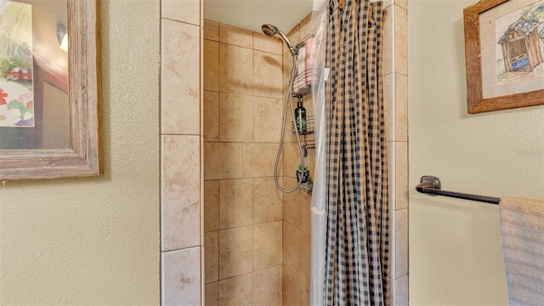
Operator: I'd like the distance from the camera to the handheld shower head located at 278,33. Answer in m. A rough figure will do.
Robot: 1.28
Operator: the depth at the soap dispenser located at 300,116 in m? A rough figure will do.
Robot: 1.37
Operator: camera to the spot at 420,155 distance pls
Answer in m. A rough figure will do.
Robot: 1.01
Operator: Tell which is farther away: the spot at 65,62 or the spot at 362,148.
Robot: spot at 362,148
